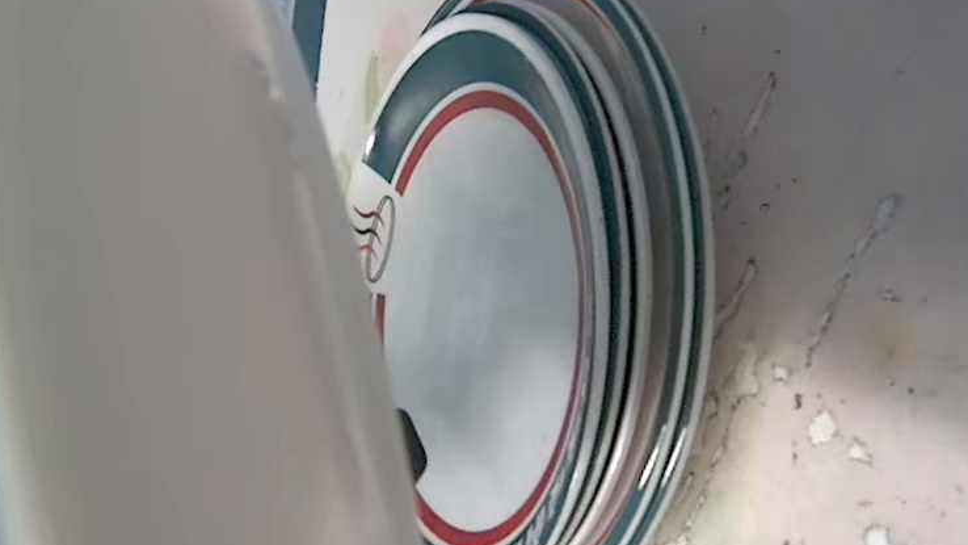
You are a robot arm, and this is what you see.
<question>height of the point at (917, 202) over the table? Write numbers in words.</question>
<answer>zero centimetres</answer>
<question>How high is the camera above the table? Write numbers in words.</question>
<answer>eighteen centimetres</answer>
